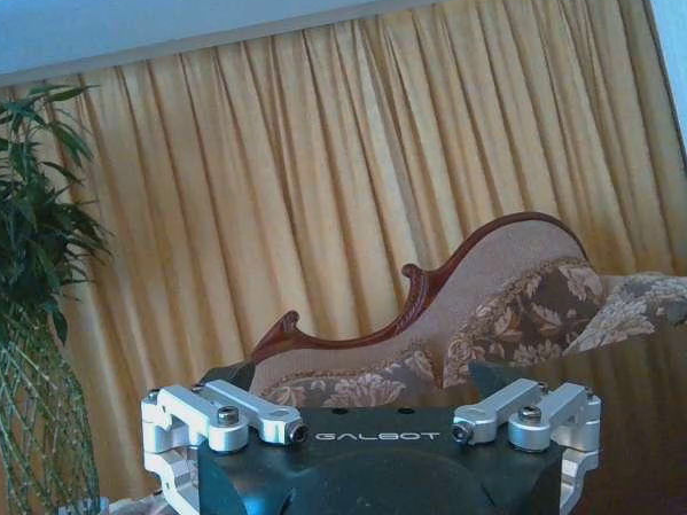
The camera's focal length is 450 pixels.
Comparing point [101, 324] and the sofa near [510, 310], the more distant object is point [101, 324].
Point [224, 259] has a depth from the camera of 2.44 m.
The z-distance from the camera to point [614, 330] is 1.46 m.
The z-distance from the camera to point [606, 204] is 2.62 m.
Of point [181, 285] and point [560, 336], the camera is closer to point [560, 336].
